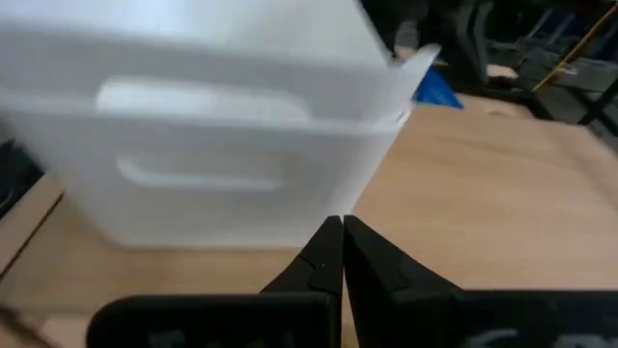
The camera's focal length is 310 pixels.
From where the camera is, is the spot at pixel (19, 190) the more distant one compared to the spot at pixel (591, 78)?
no
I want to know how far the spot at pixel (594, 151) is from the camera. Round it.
It's 0.28 m away.
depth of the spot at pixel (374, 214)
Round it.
I'd estimate 0.19 m.
